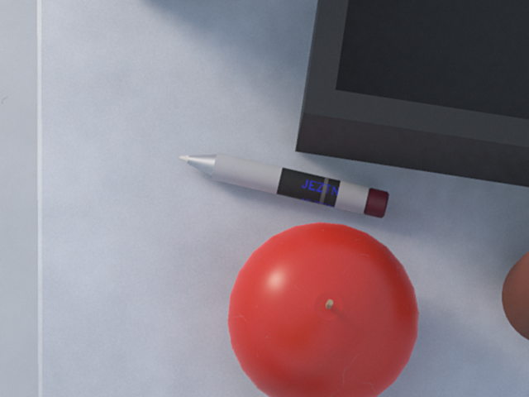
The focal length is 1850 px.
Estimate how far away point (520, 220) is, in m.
0.847
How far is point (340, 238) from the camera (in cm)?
77.7
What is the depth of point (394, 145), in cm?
80.8
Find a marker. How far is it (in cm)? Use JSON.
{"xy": [291, 183], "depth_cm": 83.4}
